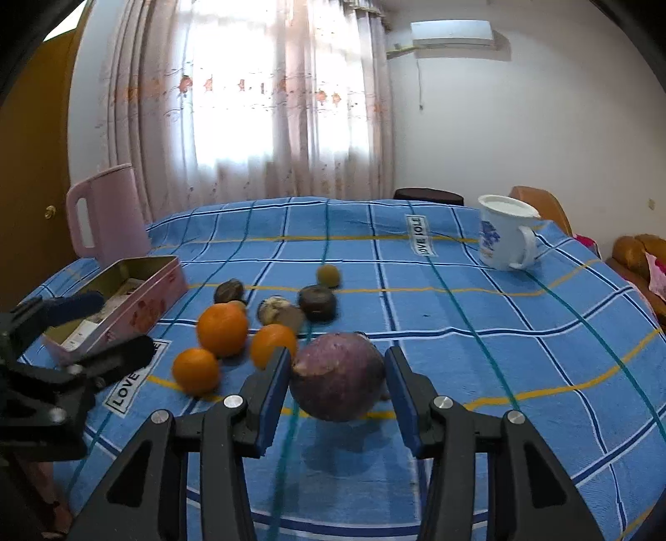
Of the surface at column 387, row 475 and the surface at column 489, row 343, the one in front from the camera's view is the surface at column 387, row 475.
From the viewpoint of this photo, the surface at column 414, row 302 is 257 millimeters away.
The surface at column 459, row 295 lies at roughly 264 millimeters from the camera.
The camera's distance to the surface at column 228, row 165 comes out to 1155 millimeters.
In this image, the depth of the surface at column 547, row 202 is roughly 946 millimeters.
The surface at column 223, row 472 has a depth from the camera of 46 millimeters.
